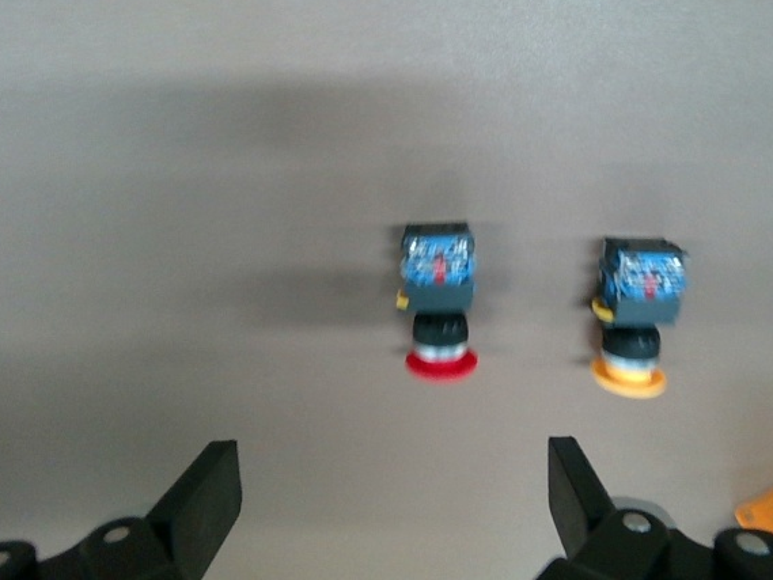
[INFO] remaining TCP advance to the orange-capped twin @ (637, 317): 3.9 in
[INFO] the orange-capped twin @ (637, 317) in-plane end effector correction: right 4.6 in / up 0.7 in
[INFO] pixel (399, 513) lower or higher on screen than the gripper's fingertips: lower
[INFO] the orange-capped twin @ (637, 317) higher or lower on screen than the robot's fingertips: higher
